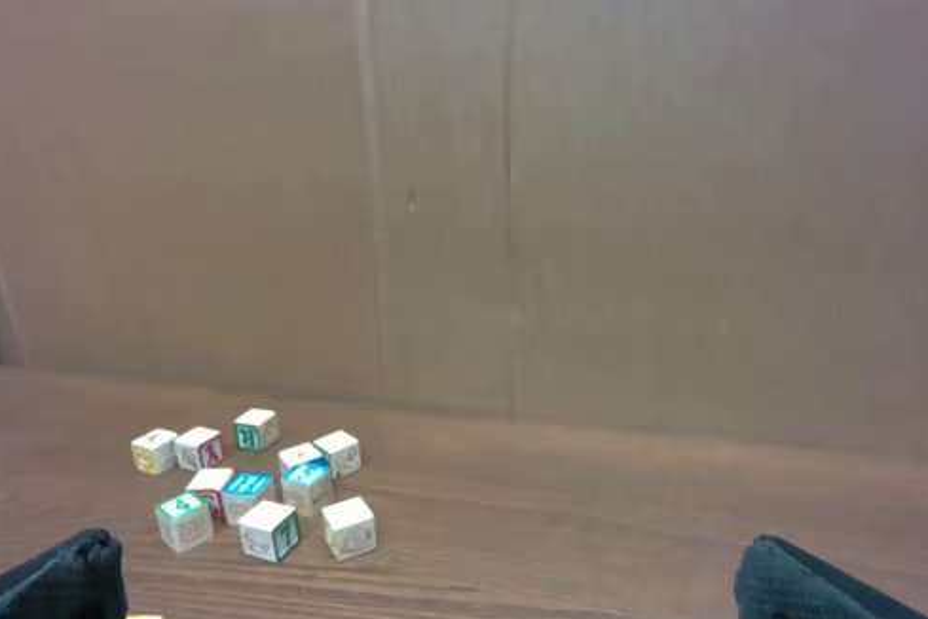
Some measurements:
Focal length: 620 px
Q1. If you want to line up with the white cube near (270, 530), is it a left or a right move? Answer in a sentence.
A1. Horizontally, the white cube near (270, 530) is offset from the gripper to the left.

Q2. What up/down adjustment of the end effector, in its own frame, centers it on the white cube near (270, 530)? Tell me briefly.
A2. It's 9.1 inches down.

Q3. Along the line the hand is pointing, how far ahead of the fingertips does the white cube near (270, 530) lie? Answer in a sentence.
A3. Measured along the approach axis, the fingertips are short of the white cube near (270, 530) by 10.5 inches.

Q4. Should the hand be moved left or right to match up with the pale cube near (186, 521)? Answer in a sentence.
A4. Relative to my fingers, the pale cube near (186, 521) is on my left.

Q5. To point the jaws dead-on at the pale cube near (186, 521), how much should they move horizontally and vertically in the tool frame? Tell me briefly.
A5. Shift 7.7 inches left and 9.6 inches down.

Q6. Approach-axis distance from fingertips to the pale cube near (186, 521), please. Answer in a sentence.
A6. In the gripper's forward direction, the gap from the tips to the pale cube near (186, 521) measures 11.4 inches.

